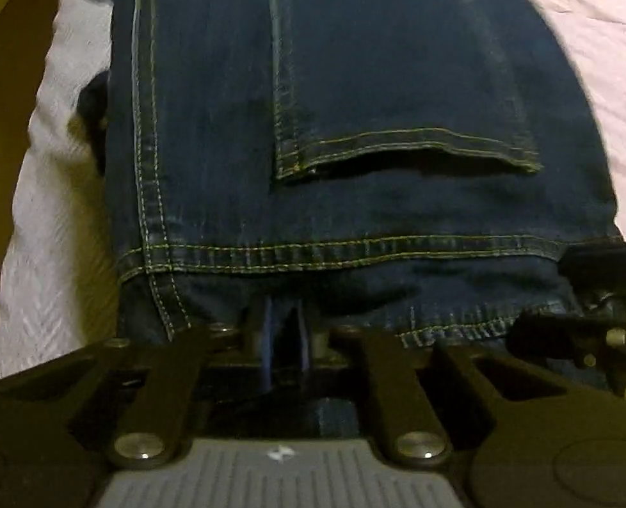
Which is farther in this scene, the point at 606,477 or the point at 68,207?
the point at 68,207

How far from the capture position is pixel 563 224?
191 mm

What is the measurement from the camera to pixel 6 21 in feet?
4.46

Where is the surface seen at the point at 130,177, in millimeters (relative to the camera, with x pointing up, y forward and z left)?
(28, 168, 68)

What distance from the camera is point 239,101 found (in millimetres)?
171

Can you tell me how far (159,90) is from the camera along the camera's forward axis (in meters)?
0.17

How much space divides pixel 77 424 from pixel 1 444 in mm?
14

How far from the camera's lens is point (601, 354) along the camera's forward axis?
0.15 metres

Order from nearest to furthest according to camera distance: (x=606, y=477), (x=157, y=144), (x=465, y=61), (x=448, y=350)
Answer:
(x=606, y=477), (x=448, y=350), (x=157, y=144), (x=465, y=61)

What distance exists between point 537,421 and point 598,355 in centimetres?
11.1

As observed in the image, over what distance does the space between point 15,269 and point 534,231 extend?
0.31 metres

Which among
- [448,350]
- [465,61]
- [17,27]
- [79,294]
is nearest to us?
[448,350]

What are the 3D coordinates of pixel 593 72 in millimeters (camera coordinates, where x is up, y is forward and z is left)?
(223, 516, -372)

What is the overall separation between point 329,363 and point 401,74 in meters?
0.14

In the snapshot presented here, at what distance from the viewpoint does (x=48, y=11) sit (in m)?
1.41

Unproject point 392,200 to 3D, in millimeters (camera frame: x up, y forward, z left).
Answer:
(19, 170, -29)

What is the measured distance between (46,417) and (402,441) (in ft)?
0.17

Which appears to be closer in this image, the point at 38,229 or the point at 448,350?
the point at 448,350

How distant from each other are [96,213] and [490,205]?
25.4cm

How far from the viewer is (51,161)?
0.33 metres

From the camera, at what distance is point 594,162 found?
21.3 cm

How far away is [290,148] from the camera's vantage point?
165mm
